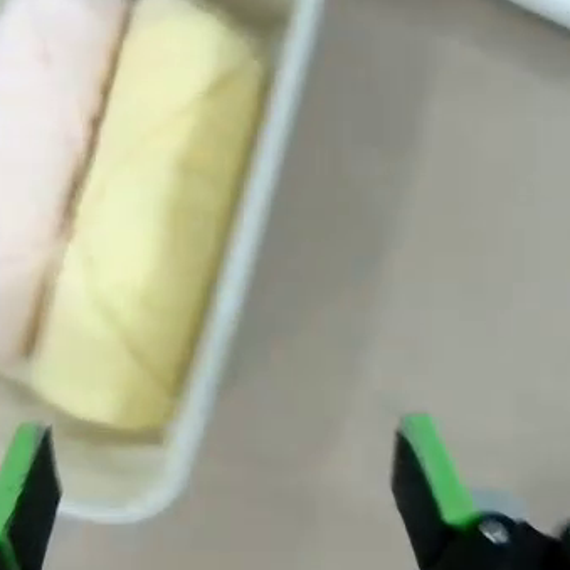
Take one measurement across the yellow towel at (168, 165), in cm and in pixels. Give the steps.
Physical size ≈ 22.0 cm
Opposite edges: (92, 422), (215, 9)
Size in the image = √((215 − 92)² + (422 − 9)²) = 431 px
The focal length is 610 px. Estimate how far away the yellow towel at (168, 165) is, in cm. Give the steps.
Depth = focal length × physical size ÷ size in the image = 610 × 22.0 ÷ 431 = 31.1 cm
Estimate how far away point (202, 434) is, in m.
0.364
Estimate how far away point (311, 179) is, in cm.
37.4
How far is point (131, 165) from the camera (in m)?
0.298
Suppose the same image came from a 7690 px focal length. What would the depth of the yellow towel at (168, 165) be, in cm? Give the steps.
Depth = focal length × physical size ÷ size in the image = 7690 × 22.0 ÷ 431 = 392.5 cm
